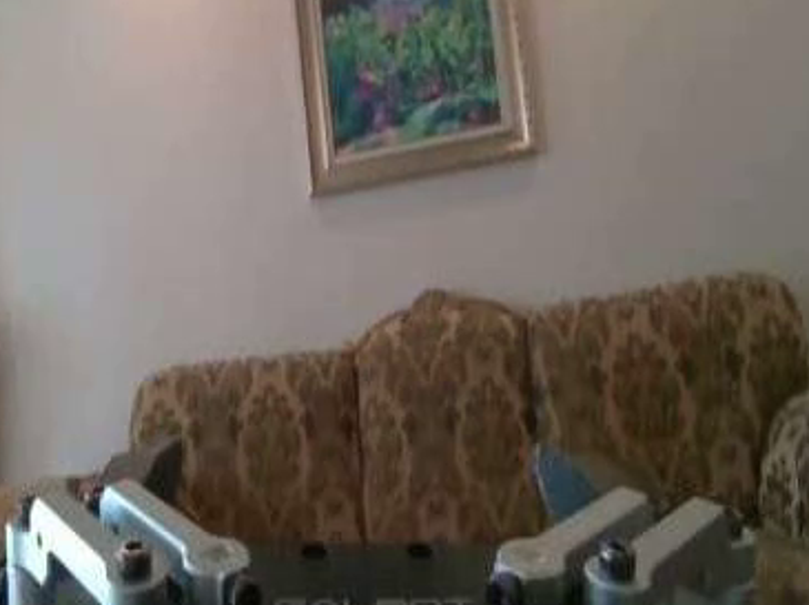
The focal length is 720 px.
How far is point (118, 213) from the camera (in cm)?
274.1
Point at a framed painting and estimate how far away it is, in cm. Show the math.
Position in the image: (411, 40)
Opposite edges: (302, 74), (521, 40)
Size in the image = √((521 − 302)² + (74 − 40)²) = 222 px
True size ≈ 78.6 cm
Distance = focal length × true size / size in the image = 720 × 78.6 / 222 = 254.9 cm
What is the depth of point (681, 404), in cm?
199.9
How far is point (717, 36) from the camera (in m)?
2.436
